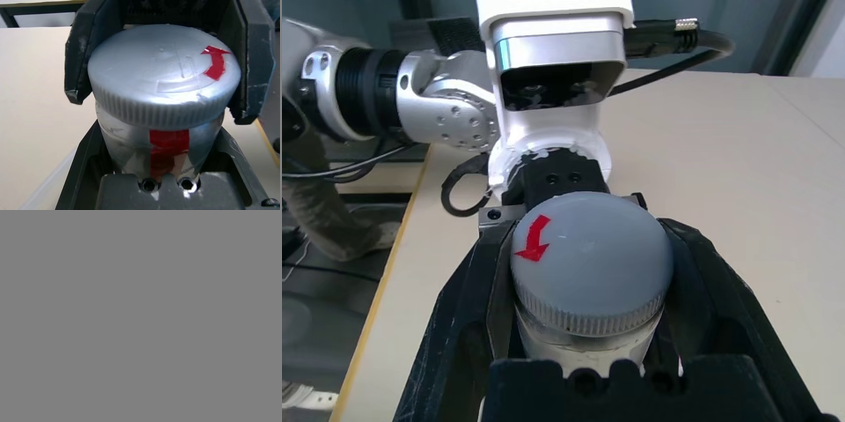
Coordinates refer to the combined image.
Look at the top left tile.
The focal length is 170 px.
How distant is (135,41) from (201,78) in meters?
0.04

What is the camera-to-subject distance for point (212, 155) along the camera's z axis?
90mm

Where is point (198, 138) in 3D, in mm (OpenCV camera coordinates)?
(23, 13, 70)

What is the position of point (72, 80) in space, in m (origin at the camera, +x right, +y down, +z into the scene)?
(-0.029, -0.011, 0.072)

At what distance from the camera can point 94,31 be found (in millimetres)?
76

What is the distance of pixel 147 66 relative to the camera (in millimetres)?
67

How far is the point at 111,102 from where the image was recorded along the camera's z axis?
0.208 feet

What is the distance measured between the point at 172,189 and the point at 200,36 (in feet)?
0.22

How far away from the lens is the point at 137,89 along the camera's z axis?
6.0 centimetres

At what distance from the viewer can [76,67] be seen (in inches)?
2.86

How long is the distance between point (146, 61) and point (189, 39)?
2.6 cm

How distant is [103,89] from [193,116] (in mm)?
34

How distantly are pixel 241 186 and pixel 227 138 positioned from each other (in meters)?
0.03

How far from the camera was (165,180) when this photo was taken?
0.07 metres

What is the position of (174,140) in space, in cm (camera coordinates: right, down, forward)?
(1.3, 1.3, 6.7)

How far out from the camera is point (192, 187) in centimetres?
6.4

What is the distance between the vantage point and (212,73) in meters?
0.06
